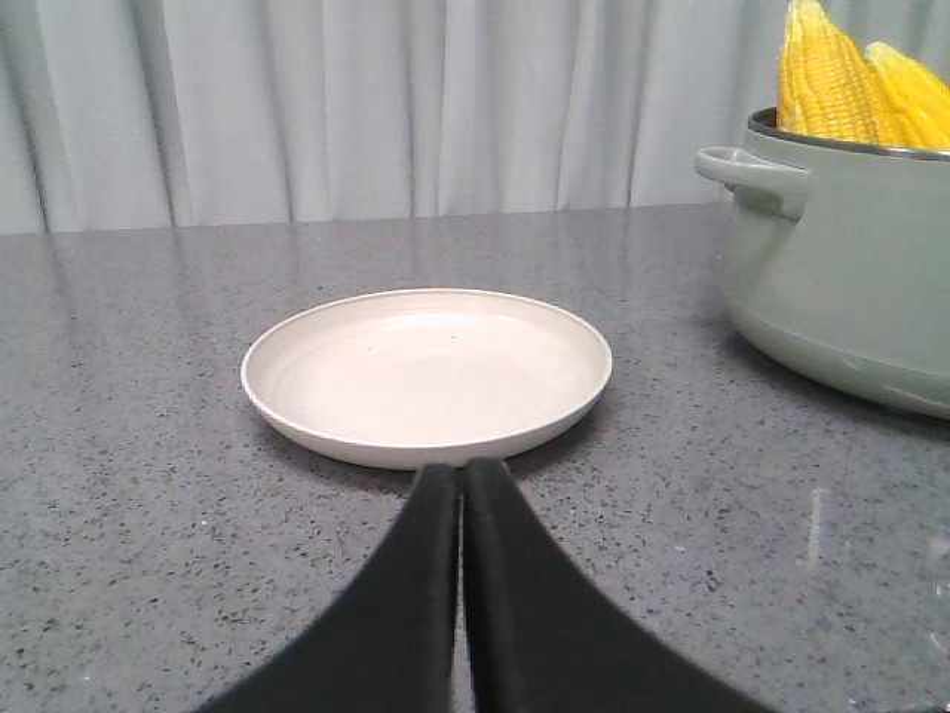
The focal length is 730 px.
**Tell me the sideways offset of the electric pot relative to the end effector. (Unit: cm) Roughly is fine.**
19 to the right

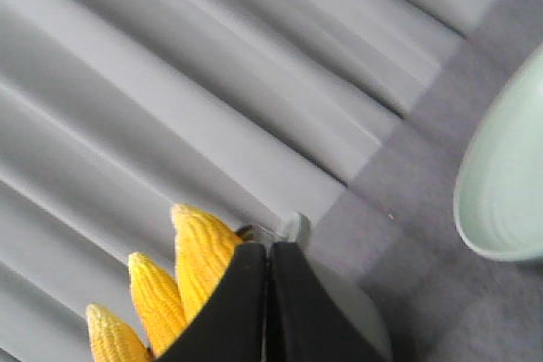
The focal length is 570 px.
**Tell me the sideways offset of the corn at (122, 358) relative to the end effector. (Unit: cm) Roughly is fine.**
12 to the left

